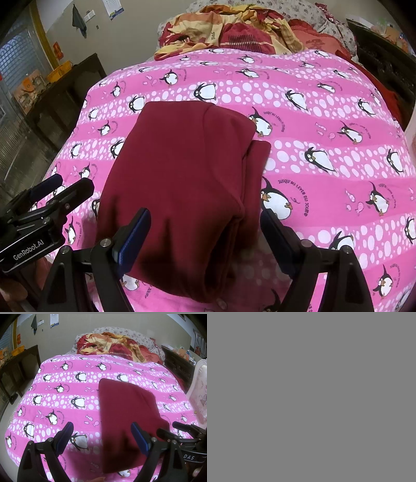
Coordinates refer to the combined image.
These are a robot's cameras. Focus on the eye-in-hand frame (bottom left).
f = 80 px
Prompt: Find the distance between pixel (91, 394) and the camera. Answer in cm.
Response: 30 cm.

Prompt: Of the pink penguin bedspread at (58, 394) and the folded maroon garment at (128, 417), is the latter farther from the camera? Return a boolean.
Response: False

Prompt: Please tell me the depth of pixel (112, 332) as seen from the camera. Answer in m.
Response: 0.70 m.

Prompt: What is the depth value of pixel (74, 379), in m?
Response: 0.34 m.

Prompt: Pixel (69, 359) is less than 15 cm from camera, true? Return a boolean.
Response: False

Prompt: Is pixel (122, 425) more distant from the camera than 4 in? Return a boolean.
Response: True

